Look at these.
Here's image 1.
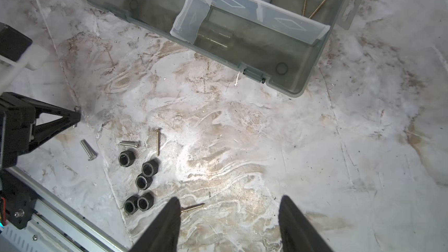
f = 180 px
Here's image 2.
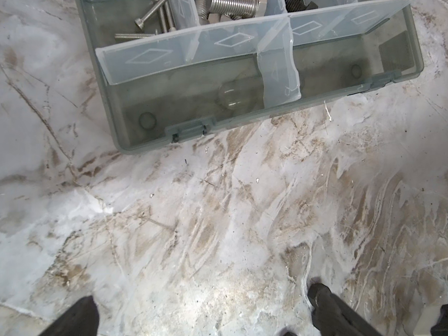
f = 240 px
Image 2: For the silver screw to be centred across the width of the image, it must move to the right.
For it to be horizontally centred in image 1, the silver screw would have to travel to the right.
